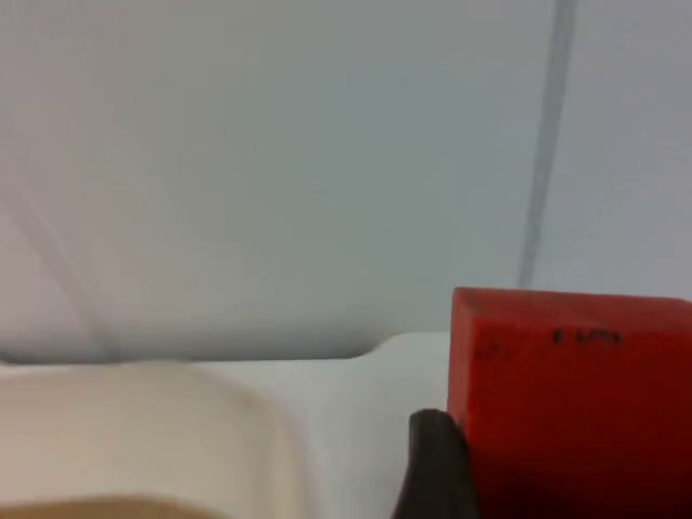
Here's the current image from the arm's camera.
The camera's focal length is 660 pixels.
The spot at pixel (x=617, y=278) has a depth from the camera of 579 millimeters.
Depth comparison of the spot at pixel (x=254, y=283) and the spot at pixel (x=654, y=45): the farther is the spot at pixel (x=254, y=283).
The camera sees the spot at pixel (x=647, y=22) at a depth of 398 millimeters.
